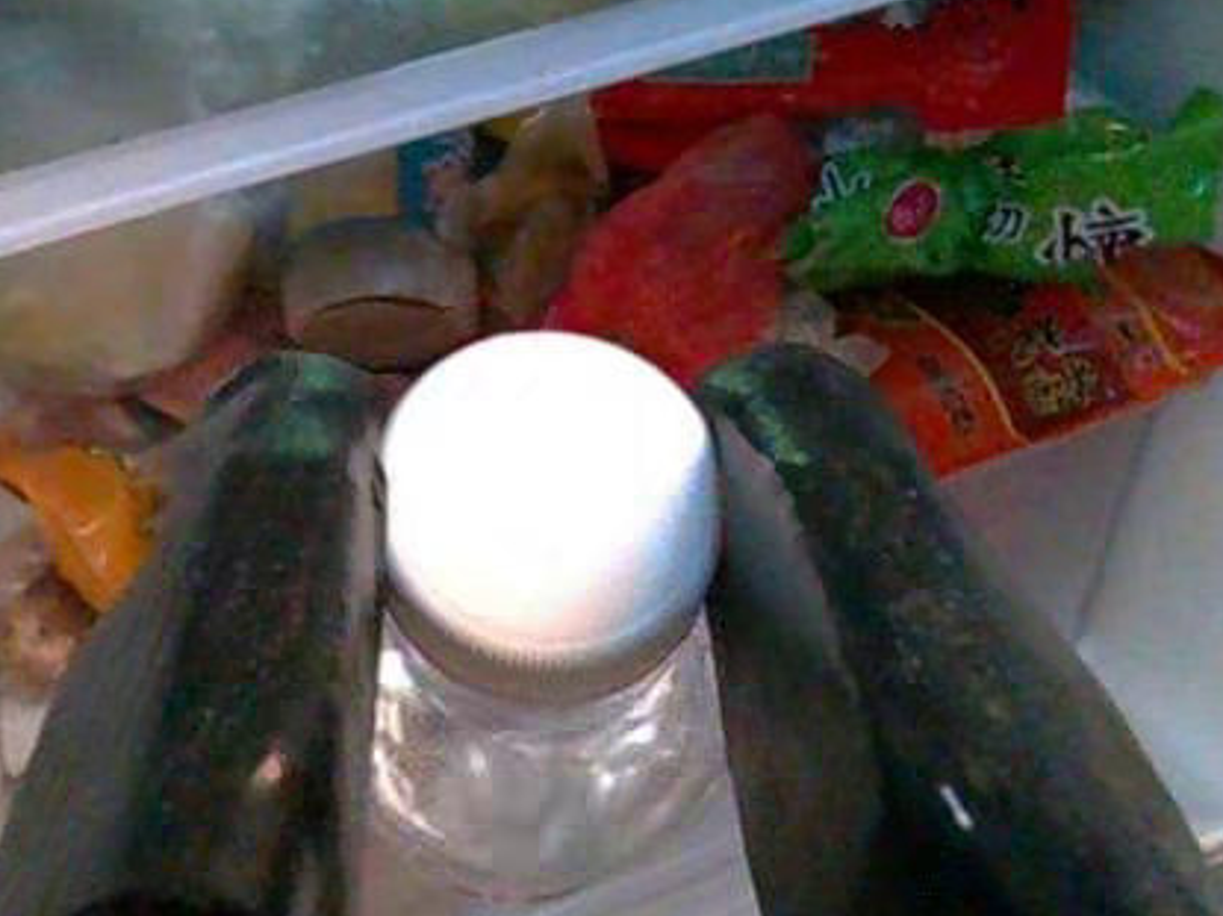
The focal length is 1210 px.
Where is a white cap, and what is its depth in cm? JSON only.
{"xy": [552, 513], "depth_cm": 8.4}
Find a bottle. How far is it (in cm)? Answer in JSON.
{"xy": [605, 737], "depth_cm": 10.2}
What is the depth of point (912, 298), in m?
0.50
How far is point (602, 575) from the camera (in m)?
0.08
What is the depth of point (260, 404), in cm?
8.7
